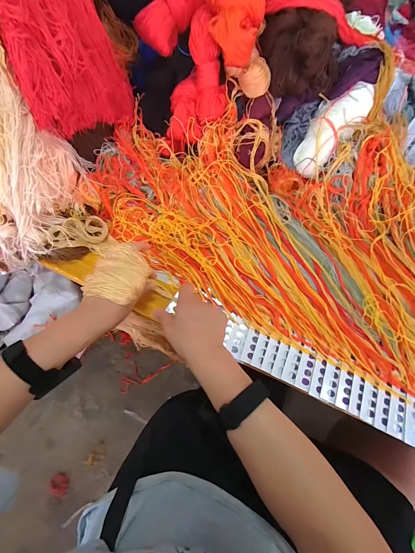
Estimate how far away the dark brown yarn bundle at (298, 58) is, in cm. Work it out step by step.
Endpoints: (297, 7), (297, 98)
True span ≈ 15.1 cm
Span in the image = 98 - 7 = 91 px
Focal length ≈ 260 px
Distance from the camera = focal length · true span / span in the image = 260 · 15.1 / 91 = 43.1 cm
